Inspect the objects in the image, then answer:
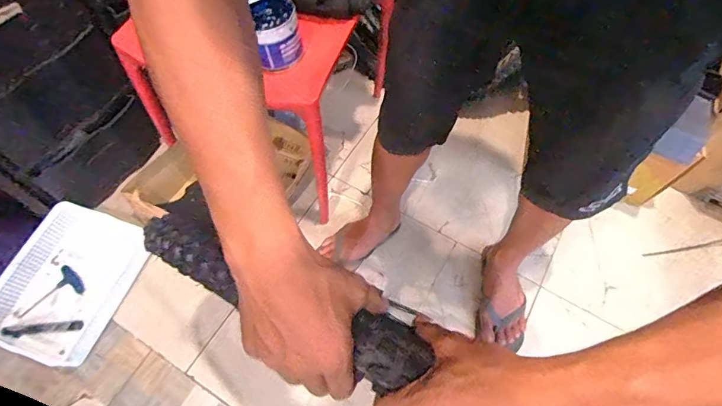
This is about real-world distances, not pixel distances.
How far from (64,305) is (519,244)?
3.349 feet

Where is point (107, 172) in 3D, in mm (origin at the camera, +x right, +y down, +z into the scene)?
(-650, -80, 1082)

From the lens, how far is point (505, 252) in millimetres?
914

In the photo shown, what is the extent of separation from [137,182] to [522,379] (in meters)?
0.974

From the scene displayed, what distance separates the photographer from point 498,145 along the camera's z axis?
1.234 m

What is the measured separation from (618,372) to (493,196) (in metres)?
0.925

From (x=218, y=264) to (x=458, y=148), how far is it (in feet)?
3.124

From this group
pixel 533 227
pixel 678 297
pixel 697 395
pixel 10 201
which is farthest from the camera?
pixel 678 297

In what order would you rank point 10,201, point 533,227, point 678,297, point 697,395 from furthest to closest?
point 678,297, point 10,201, point 533,227, point 697,395

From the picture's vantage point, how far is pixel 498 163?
1.204m

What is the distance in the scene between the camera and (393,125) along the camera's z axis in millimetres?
805

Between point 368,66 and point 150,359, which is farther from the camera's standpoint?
point 368,66

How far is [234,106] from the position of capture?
0.285m

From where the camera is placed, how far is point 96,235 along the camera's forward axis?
1044mm

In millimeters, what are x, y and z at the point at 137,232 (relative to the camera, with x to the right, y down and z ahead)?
(-532, 69, 1008)

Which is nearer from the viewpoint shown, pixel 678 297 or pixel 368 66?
pixel 678 297

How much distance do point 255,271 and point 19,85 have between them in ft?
2.626

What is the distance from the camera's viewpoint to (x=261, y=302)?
304 millimetres

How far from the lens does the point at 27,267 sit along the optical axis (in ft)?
3.220

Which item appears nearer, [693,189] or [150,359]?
[150,359]

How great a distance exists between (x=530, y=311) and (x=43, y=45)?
1.170 m

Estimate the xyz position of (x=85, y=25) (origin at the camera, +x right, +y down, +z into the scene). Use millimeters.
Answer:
(-556, -360, 845)

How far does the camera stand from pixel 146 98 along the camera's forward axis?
2.944 feet
